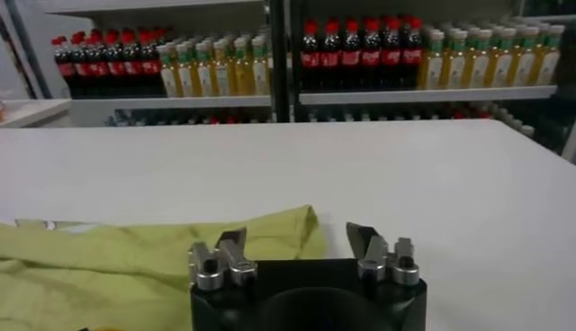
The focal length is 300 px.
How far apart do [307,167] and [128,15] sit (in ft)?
4.403

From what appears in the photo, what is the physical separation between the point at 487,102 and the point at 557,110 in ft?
0.795

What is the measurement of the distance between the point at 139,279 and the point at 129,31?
3.933 ft

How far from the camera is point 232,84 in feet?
3.739

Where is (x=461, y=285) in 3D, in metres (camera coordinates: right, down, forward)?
(0.155, 0.106, 0.269)

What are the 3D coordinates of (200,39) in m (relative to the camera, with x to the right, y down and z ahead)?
(-0.369, -0.527, 1.205)

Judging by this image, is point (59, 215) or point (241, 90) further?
point (241, 90)

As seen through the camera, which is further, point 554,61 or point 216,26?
point 216,26

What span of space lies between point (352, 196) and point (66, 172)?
1.560 ft

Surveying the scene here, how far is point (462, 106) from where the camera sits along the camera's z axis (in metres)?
1.249

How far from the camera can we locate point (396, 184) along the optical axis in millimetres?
419

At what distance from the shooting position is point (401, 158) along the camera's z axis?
1.588 ft

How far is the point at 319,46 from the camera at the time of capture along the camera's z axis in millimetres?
1059

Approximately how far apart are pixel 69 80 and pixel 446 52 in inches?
56.54

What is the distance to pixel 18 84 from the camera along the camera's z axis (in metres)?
1.843

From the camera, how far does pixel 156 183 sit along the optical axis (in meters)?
0.453

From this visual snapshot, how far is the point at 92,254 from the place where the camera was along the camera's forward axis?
1.059 feet

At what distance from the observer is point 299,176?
45.1 centimetres

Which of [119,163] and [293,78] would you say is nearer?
[119,163]

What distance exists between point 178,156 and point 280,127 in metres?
0.212

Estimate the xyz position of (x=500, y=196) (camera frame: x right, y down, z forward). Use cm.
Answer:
(27.1, 3.6, 38.3)

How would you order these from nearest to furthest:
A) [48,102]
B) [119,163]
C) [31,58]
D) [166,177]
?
[166,177], [119,163], [48,102], [31,58]

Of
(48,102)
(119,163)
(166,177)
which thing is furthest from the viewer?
(48,102)
